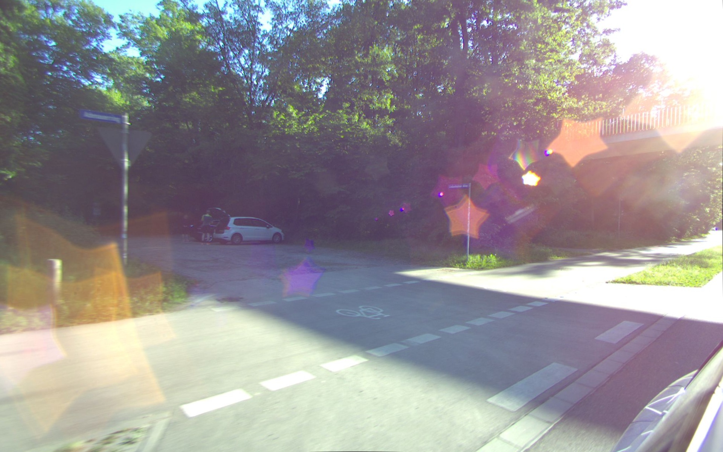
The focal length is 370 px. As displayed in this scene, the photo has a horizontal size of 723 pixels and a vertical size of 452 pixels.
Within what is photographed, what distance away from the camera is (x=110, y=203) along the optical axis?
29028mm

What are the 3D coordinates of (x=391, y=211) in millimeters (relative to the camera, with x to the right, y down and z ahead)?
(2012, -566, 21832)

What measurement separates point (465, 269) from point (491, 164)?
24.3ft

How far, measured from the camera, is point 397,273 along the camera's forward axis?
11.0m

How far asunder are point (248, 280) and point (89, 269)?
331 centimetres

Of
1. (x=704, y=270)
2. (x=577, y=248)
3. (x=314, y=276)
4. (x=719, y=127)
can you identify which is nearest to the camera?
(x=314, y=276)

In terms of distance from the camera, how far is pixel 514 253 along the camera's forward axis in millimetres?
15283

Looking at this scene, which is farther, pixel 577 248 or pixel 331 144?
pixel 577 248

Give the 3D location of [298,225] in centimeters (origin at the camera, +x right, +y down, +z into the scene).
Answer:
(-423, 25, 2697)

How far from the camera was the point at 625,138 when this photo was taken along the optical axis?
18546 mm

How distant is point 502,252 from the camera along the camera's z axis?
15.2 meters

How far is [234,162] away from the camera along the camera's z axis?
2978cm

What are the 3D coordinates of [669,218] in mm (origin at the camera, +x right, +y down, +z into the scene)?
(29281, -306, 34993)

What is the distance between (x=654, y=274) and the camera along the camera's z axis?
1100 centimetres

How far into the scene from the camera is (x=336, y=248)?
17918mm

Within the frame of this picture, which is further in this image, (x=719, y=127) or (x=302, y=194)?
(x=302, y=194)

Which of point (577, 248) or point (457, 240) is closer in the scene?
point (457, 240)

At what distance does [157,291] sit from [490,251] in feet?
42.2

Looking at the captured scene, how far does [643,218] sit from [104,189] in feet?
166

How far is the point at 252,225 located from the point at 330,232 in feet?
15.1

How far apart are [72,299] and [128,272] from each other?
2057mm

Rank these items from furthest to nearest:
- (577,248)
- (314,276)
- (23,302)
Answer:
1. (577,248)
2. (314,276)
3. (23,302)

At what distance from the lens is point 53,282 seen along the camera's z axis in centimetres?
640
